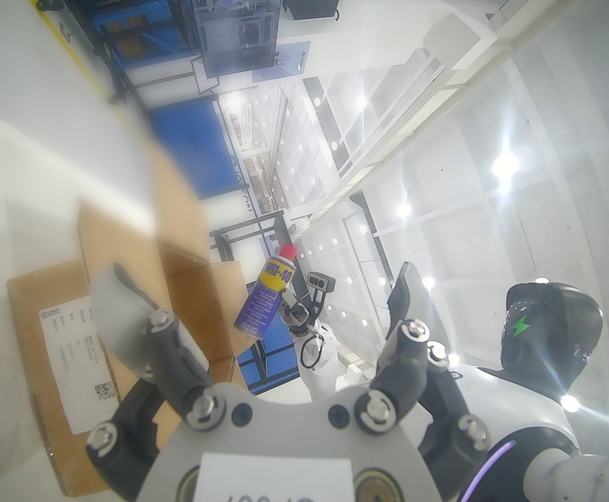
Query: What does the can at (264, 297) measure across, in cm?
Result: about 5.5 cm
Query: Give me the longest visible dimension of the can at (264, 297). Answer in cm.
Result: about 19.7 cm
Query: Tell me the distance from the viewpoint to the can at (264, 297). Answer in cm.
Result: about 43.9 cm
